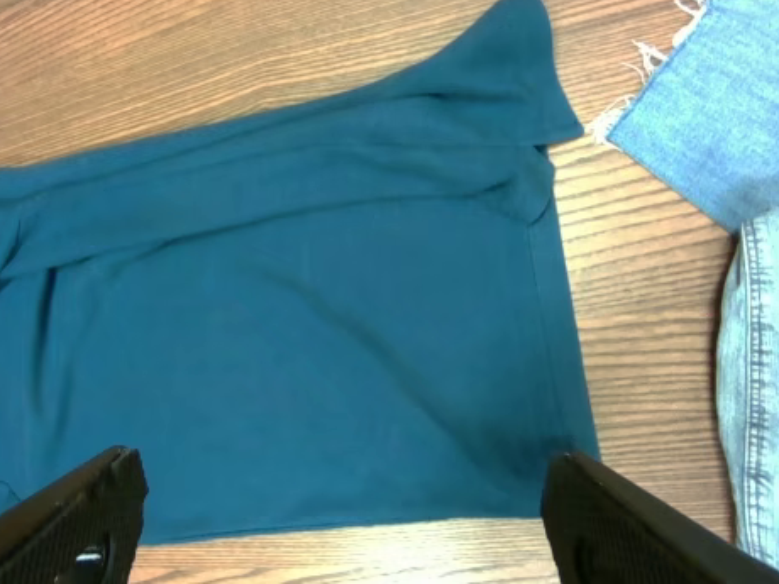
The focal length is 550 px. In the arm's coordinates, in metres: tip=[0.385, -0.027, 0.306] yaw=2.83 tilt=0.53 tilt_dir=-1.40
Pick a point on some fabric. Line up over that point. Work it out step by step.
Fabric: pixel (756, 121)
Spot straight below the gripper: (458, 339)
Gap right in the image ≈ 0.187 m
Gap up in the image ≈ 0.145 m
Image right, in the arm's axes = (cos(yaw), sin(yaw)) = (cos(2.83), sin(2.83)) = (-0.952, 0.307)
Image up, in the arm's axes = (-sin(yaw), cos(yaw)) = (-0.307, -0.952)
Move = gap right × image right + gap up × image up = 0.187 × (-0.952, 0.307) + 0.145 × (-0.307, -0.952) = (-0.223, -0.081) m
Target = tip + move = (0.385, -0.027) + (-0.223, -0.081) = (0.162, -0.108) m
Length of the move = √((-0.223)² + (-0.081)²) = 0.237 m
Lined up before the move (within 0.02 m)? 0.237 ≥ 0.02, so no
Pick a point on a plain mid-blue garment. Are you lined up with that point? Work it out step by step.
Plain mid-blue garment: pixel (251, 297)
Spot straight below the gripper: (458, 339)
Gap right in the image ≈ -0.165 m
Gap up in the image ≈ 0.030 m
Image right, in the arm's axes = (cos(yaw), sin(yaw)) = (cos(2.83), sin(2.83)) = (-0.952, 0.307)
Image up, in the arm's axes = (-sin(yaw), cos(yaw)) = (-0.307, -0.952)
Move = gap right × image right + gap up × image up = -0.165 × (-0.952, 0.307) + 0.030 × (-0.307, -0.952) = (0.148, -0.079) m
Target = tip + move = (0.385, -0.027) + (0.148, -0.079) = (0.533, -0.106) m
Length of the move = √(0.148² + (-0.079)²) = 0.168 m
Lined up (within 0.02 m)? 0.168 ≥ 0.02, so no
